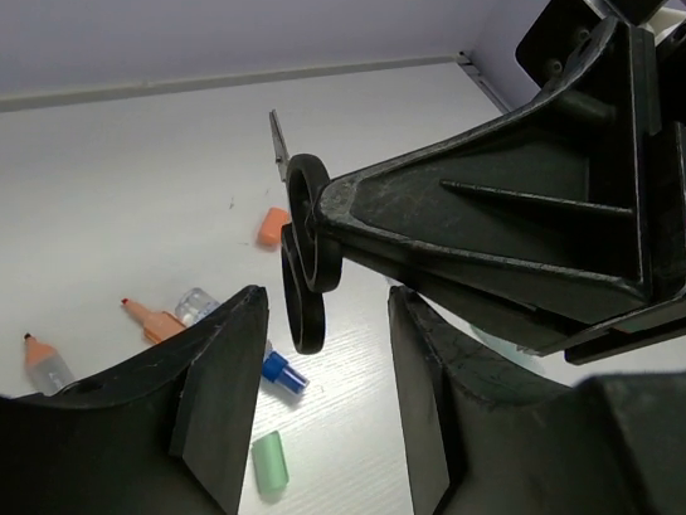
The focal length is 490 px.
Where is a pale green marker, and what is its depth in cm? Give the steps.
Pixel: (268, 450)
Edges: (264, 437), (275, 492)
Apparent span = √((275 − 264)² + (492 − 437)²) = 56 px
Actual span ≈ 4.0 cm
Depth = focal length × actual span ÷ apparent span = 490 × 4.0 ÷ 56 = 35.0 cm
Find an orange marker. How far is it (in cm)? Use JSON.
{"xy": [161, 324], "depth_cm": 41.8}
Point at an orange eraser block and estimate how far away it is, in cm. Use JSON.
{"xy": [264, 232], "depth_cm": 49.6}
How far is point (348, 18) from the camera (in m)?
0.692
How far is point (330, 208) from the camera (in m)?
0.120
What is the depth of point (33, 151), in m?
0.505
